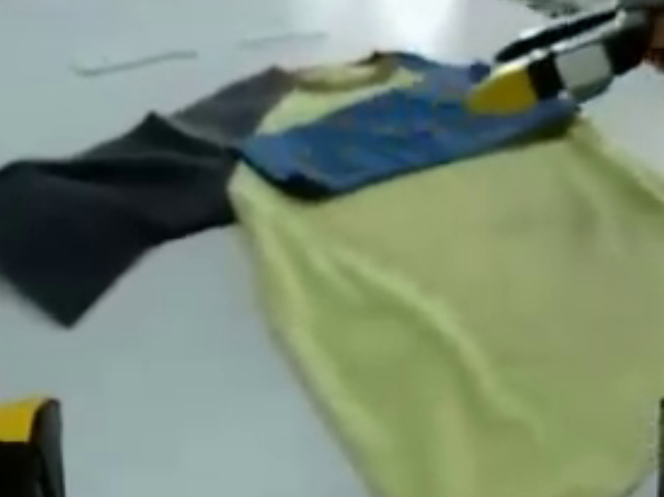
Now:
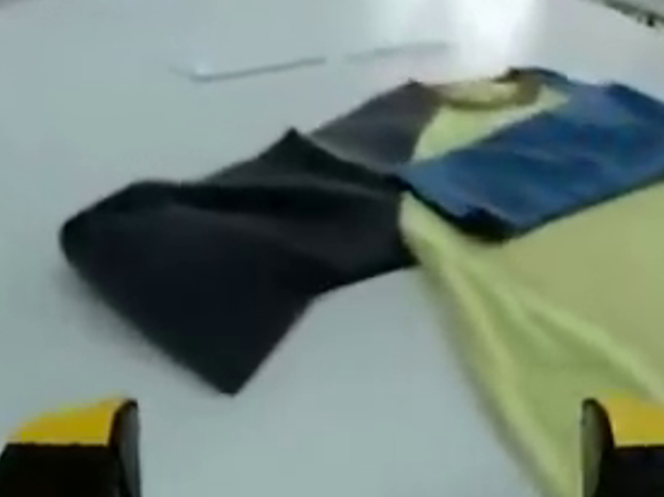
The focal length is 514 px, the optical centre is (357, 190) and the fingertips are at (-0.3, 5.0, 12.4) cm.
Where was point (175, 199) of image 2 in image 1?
[42, 173]
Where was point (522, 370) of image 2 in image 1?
[320, 314]
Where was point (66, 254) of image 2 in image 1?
out of view
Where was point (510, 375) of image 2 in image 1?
[306, 317]
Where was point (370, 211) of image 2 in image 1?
[202, 177]
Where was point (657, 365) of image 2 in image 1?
[468, 316]
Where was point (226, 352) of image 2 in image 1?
[68, 295]
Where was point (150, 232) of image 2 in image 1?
[19, 202]
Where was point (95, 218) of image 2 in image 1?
out of view
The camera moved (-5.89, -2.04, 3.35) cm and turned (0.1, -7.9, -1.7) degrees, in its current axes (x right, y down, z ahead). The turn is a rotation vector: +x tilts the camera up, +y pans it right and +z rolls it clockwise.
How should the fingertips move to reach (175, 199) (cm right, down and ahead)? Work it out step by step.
Match in image 1: (42, 173)
Lens distortion: too large to triangulate
Depth ≈ 28.7 cm
Right of the camera ≈ -10.7 cm
Down from the camera ≈ 0.5 cm
Offset = (right, down, depth) − fingertips = (-10.7, 0.5, 28.7) − (-0.3, 5.0, 12.4) = (-10.4, -4.5, 16.3) cm
Between the fingers? no
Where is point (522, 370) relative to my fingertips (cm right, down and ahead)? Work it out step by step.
Match in image 1: (320, 314)
Lens distortion: too large to triangulate
Depth ≈ 20.7 cm
Right of the camera ≈ 7.2 cm
Down from the camera ≈ 7.9 cm
Offset = (right, down, depth) − fingertips = (7.2, 7.9, 20.7) − (-0.3, 5.0, 12.4) = (7.5, 2.9, 8.3) cm
Between the fingers? no
